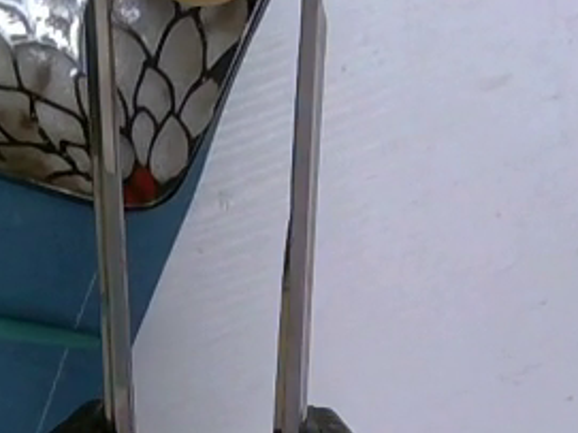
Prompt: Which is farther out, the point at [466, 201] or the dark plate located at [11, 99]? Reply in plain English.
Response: Of the point at [466, 201] and the dark plate located at [11, 99], the one with the larger depth is the point at [466, 201].

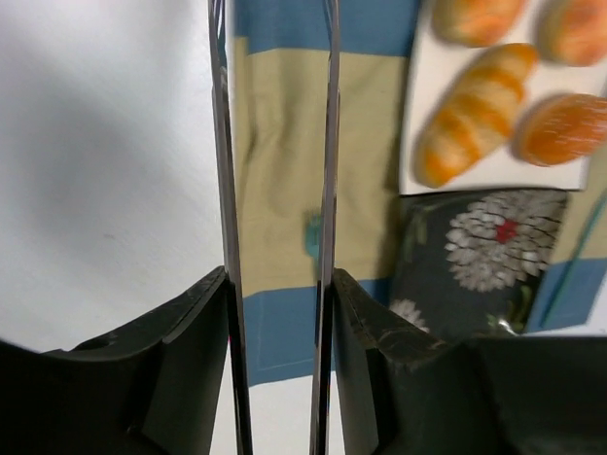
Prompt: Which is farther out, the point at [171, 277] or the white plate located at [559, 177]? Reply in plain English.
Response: Of the point at [171, 277] and the white plate located at [559, 177], the one with the larger depth is the white plate located at [559, 177].

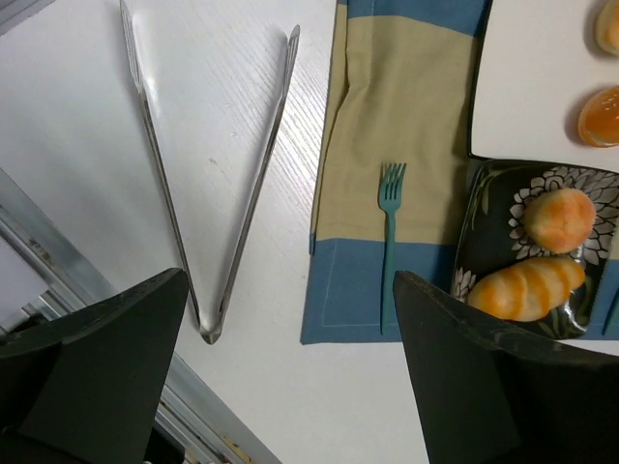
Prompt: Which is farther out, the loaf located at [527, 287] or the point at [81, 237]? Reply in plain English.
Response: Of the loaf located at [527, 287] and the point at [81, 237], the one with the larger depth is the loaf located at [527, 287].

